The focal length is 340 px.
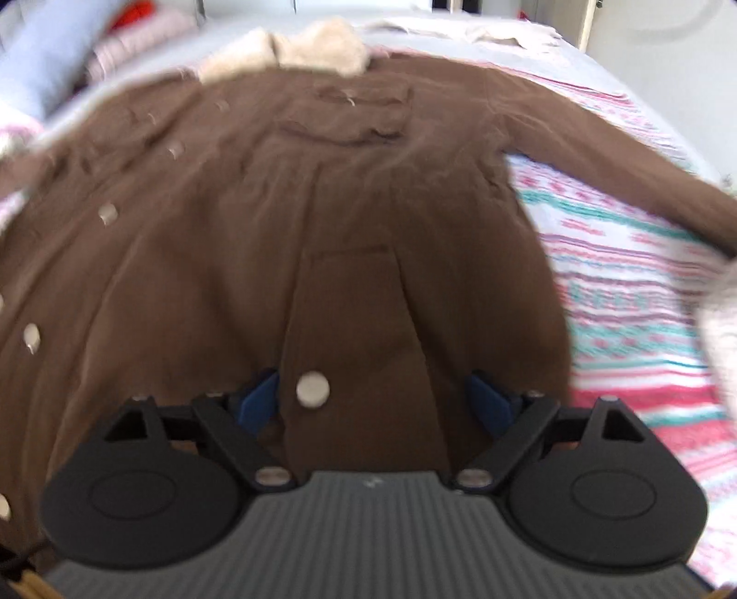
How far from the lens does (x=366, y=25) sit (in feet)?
2.00

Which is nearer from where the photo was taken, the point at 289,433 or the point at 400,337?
the point at 289,433

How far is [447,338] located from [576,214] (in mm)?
160

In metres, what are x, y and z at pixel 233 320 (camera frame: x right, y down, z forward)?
(-0.068, 0.009, 0.156)

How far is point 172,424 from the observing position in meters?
0.08

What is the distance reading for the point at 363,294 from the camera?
0.15 metres

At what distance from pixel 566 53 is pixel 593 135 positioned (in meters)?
0.66

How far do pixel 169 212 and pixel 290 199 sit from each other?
83 millimetres

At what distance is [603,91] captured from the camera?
452 millimetres

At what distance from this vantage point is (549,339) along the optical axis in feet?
0.47

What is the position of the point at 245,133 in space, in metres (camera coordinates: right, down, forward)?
(-0.110, -0.144, 0.254)

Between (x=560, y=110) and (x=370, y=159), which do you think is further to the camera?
(x=560, y=110)

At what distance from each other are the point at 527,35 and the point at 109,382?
1015 mm

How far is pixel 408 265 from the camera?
0.17 meters

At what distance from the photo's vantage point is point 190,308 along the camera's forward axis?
15.6 cm

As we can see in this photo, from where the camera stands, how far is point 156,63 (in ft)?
1.98

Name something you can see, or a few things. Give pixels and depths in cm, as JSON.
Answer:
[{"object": "pale round snap", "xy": [313, 390], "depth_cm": 12.3}]

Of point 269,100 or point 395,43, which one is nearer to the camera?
point 269,100
